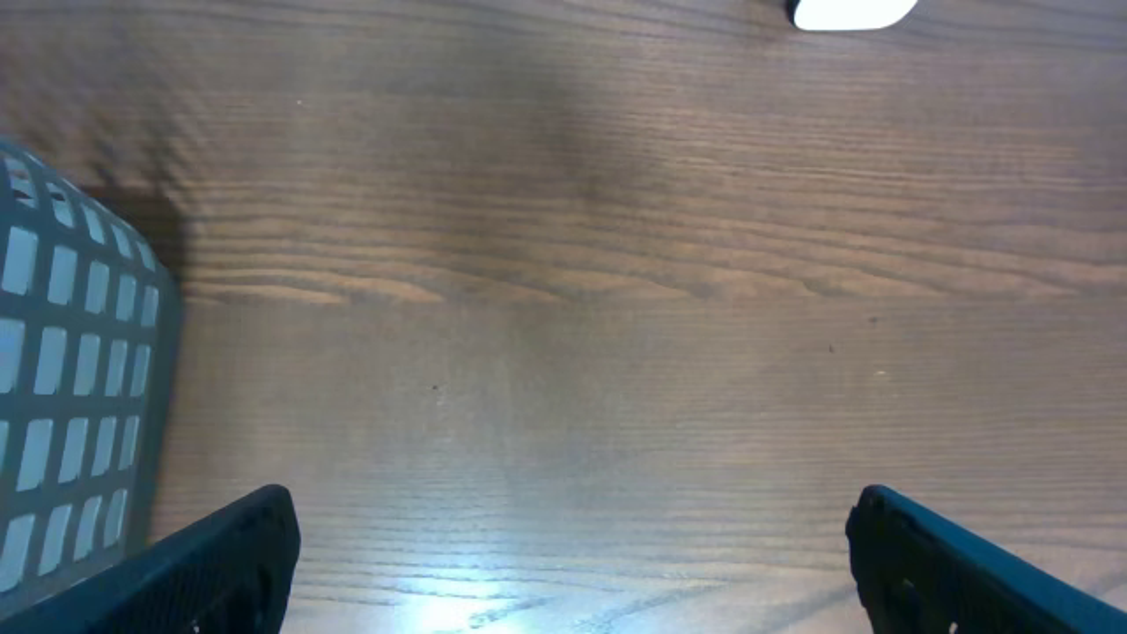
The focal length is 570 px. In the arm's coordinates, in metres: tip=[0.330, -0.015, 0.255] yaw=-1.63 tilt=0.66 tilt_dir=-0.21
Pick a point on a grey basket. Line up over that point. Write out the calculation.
Grey basket: at (88, 289)
Going straight down, the gripper lands at: (519, 455)
Error right in the picture ≈ -0.193 m
Error up in the picture ≈ 0.075 m
Picture right, in the arm's axes = (cos(yaw), sin(yaw)) = (cos(-1.63), sin(-1.63)) = (-0.059, -0.998)
Picture up, in the arm's axes = (-sin(yaw), cos(yaw)) = (0.998, -0.059)
Move = error right × picture right + error up × picture up = -0.193 × (-0.059, -0.998) + 0.075 × (0.998, -0.059) = (0.086, 0.188) m
Goal = tip + move = (0.330, -0.015) + (0.086, 0.188) = (0.416, 0.173) m
Distance to move = √(0.086² + 0.188²) = 0.207 m
Lined up before moving (within 0.02 m)? 0.207 ≥ 0.02, so no
